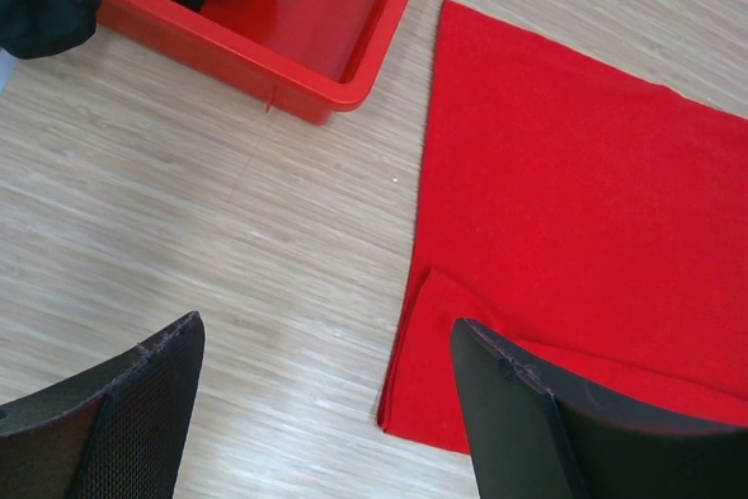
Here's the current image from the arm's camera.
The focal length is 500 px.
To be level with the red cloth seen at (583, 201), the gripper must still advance 23.5cm.
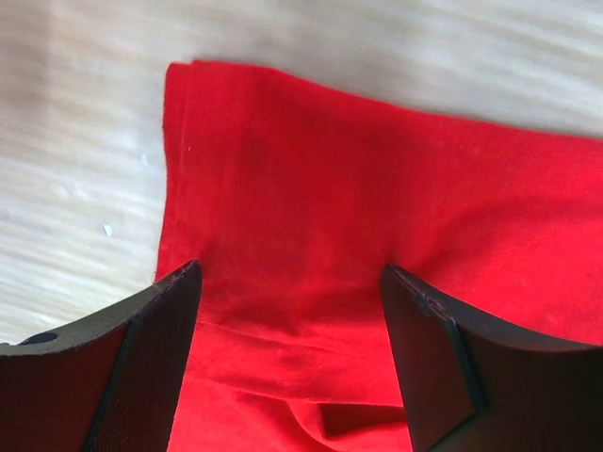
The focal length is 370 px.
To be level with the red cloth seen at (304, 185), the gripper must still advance 2.1cm.
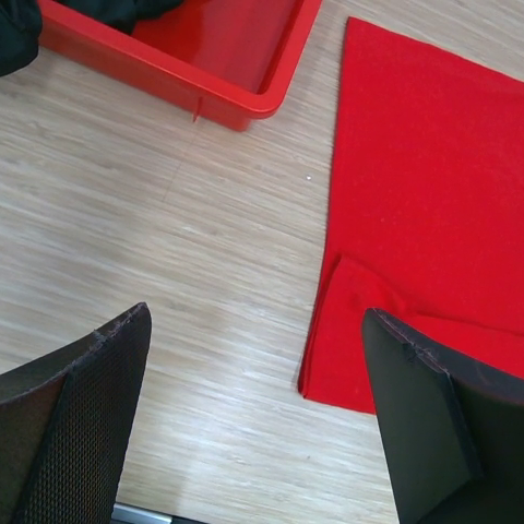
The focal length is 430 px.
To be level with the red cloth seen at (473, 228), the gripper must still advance 20.9cm.
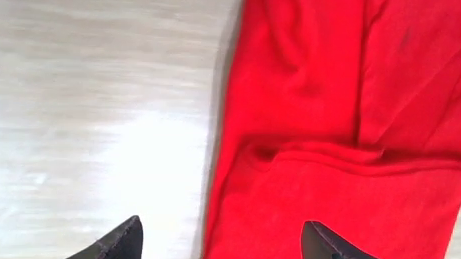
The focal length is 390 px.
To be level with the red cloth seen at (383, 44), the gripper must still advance 17.6cm.
